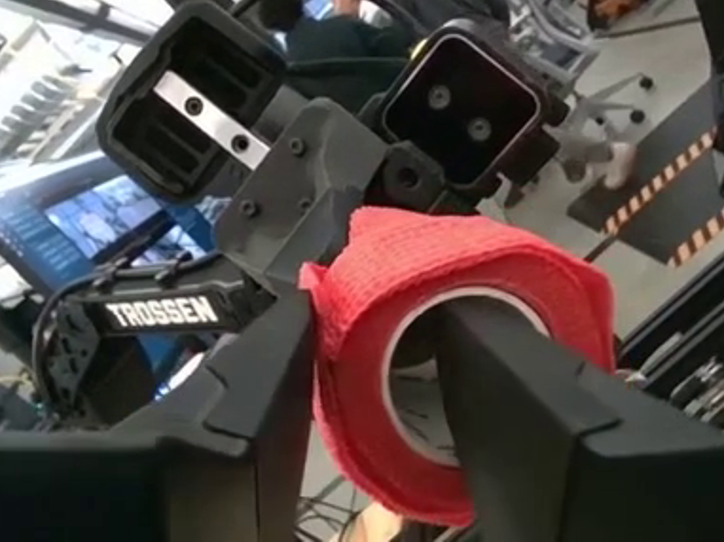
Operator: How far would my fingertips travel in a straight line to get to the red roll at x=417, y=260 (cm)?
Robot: 1.5 cm
